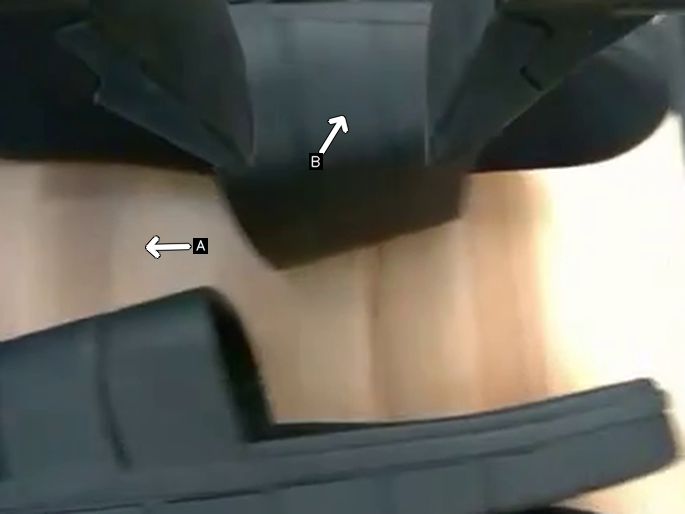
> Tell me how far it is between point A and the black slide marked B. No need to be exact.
0.13 m
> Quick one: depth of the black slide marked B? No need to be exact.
0.17 m
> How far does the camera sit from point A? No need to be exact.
0.26 m
